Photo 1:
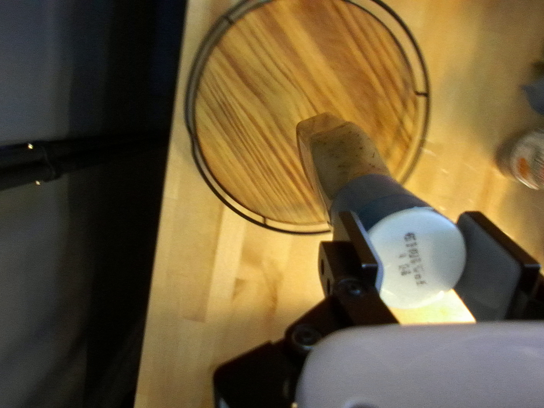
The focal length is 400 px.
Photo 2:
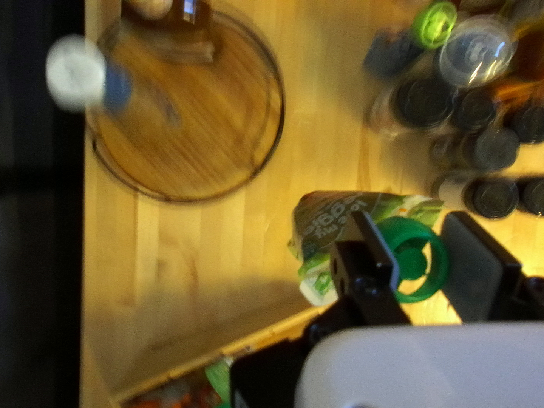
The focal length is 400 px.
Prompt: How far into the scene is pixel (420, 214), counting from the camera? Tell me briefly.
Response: 7.2 inches or so.

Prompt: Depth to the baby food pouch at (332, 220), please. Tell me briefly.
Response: Somewhere near 8.6 inches.

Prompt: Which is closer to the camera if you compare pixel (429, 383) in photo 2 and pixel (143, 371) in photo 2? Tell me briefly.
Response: Pixel (429, 383) in photo 2 is nearer.

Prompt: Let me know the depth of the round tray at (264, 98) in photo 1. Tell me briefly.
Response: Around 16.2 inches.

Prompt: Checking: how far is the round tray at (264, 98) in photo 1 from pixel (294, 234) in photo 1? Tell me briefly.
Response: I get 6.3 inches.

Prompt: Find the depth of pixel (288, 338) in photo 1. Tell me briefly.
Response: Roughly 4.1 inches from the viewpoint.

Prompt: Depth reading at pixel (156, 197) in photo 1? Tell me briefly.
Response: About 38.3 inches.

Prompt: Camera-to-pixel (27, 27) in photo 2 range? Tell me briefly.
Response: Its depth is about 24.4 inches.

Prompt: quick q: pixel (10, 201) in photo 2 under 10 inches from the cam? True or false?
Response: False

